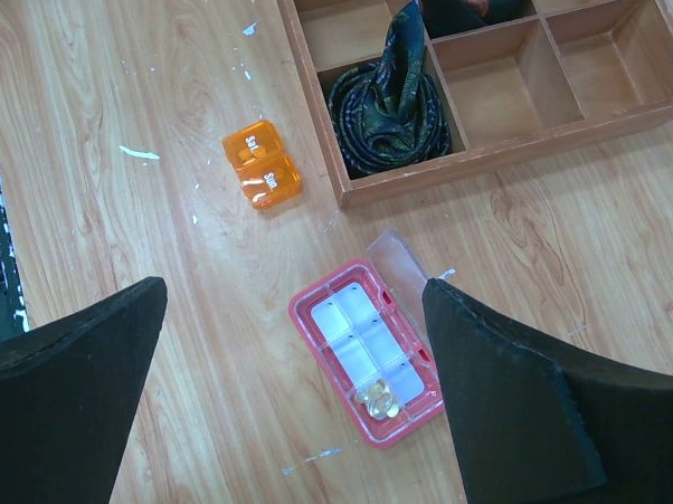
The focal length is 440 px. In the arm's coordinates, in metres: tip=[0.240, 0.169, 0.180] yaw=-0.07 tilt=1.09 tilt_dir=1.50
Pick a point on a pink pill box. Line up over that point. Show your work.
Pink pill box: at (358, 319)
Where the gripper would land: (299, 309)
Gap right in the image ≈ 0.041 m
Gap up in the image ≈ -0.006 m
Image right, in the arm's axes = (cos(yaw), sin(yaw)) = (cos(-0.07), sin(-0.07)) = (0.998, -0.070)
Image up, in the arm's axes = (-sin(yaw), cos(yaw)) = (0.070, 0.998)
Move = gap right · image right + gap up · image up = 0.041 · (0.998, -0.070) + (-0.006) · (0.070, 0.998) = (0.040, -0.009) m
Goal = tip + move = (0.240, 0.169) + (0.040, -0.009) = (0.280, 0.160) m
Distance to move = √(0.040² + (-0.009)²) = 0.041 m
Lined up before the move (within 0.02 m)? 0.041 ≥ 0.02, so no
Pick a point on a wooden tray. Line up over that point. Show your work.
Wooden tray: at (557, 91)
Where the gripper would land: (299, 309)
Gap right in the image ≈ 0.183 m
Gap up in the image ≈ 0.152 m
Image right, in the arm's axes = (cos(yaw), sin(yaw)) = (cos(-0.07), sin(-0.07)) = (0.998, -0.070)
Image up, in the arm's axes = (-sin(yaw), cos(yaw)) = (0.070, 0.998)
Move = gap right · image right + gap up · image up = 0.183 · (0.998, -0.070) + 0.152 · (0.070, 0.998) = (0.193, 0.139) m
Goal = tip + move = (0.240, 0.169) + (0.193, 0.139) = (0.433, 0.308) m
Distance to move = √(0.193² + 0.139²) = 0.238 m
Lined up before the move (within 0.02 m)? 0.238 ≥ 0.02, so no
